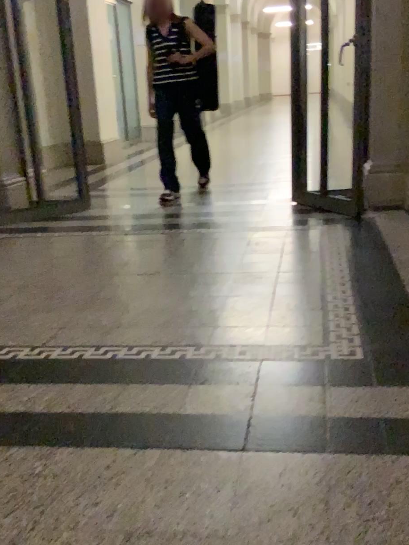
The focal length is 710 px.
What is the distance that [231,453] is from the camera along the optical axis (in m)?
1.70

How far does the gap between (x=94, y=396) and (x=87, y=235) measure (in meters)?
2.51

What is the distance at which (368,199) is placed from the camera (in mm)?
4826

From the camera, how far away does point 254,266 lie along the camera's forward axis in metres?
3.45

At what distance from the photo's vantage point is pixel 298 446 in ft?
5.63

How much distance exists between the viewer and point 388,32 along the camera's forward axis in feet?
15.2

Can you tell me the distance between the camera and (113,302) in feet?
9.86

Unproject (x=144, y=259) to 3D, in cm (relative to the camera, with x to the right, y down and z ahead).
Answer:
(-31, -7, 374)

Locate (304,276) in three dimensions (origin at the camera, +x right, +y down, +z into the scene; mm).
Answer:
(450, 18, 3213)

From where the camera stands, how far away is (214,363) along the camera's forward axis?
2272 mm

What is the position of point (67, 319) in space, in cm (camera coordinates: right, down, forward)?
(-55, 19, 282)

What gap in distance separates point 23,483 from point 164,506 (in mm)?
353

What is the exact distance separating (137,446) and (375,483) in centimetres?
59

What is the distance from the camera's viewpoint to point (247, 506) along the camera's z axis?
57.7 inches

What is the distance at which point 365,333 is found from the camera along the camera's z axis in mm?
2465
